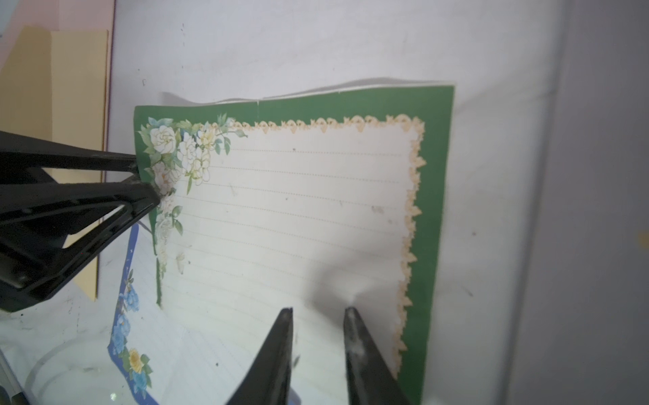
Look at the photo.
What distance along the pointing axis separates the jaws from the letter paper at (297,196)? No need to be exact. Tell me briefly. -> About 31 mm along the axis.
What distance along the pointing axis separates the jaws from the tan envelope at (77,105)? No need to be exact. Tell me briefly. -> About 147 mm along the axis.
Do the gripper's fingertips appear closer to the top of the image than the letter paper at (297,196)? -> No.
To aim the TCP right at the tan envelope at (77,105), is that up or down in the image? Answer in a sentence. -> It has to go up to point at the tan envelope at (77,105).
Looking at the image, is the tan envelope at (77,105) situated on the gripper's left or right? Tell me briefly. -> Left, I think.
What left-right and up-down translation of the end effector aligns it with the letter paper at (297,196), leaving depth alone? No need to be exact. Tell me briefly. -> Just 10 mm left and 41 mm up.
